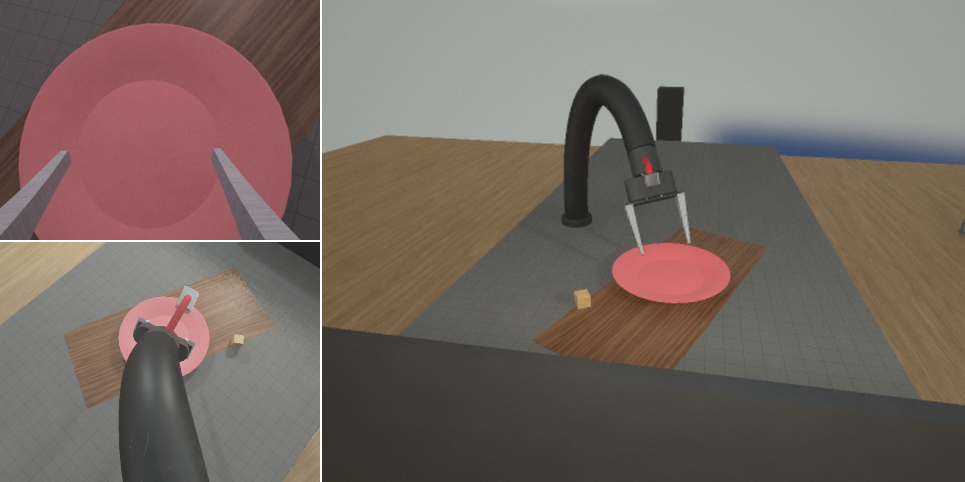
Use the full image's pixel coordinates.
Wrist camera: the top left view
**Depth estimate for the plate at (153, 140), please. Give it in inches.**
approx. 8.7 in

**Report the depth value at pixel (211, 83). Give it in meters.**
approx. 0.214 m

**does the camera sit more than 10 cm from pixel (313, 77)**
yes

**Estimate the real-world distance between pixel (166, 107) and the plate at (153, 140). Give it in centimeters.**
approx. 3.7 cm

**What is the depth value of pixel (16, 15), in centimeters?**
approx. 27.9 cm

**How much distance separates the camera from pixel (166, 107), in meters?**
approx. 0.223 m

